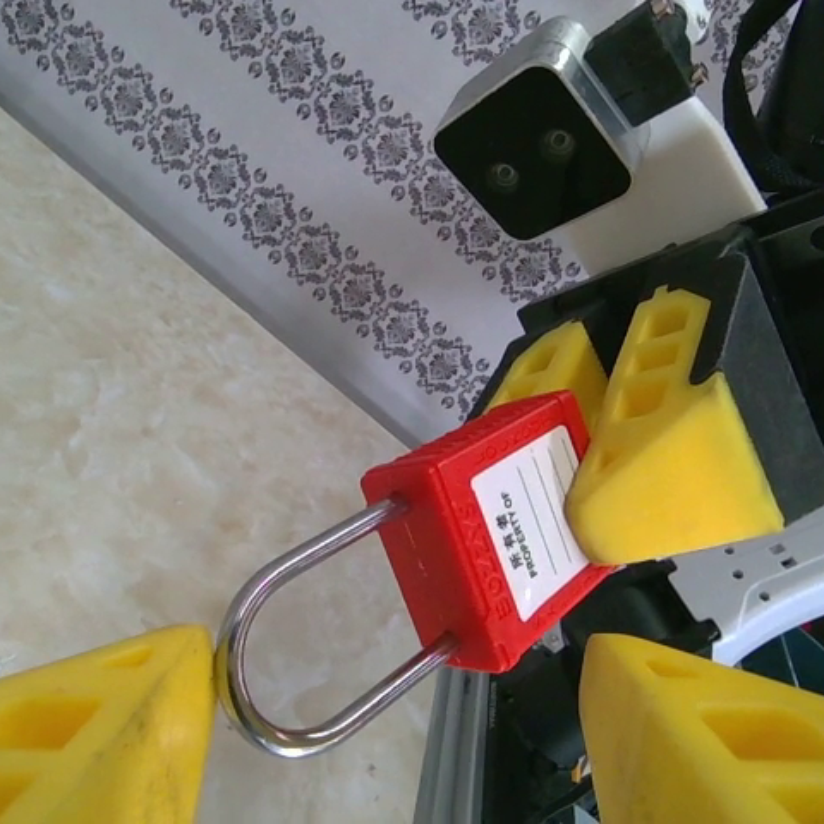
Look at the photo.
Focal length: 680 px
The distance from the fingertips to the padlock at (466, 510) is 3 cm.
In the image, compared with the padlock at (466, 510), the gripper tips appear lower.
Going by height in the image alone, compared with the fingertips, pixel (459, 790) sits lower.
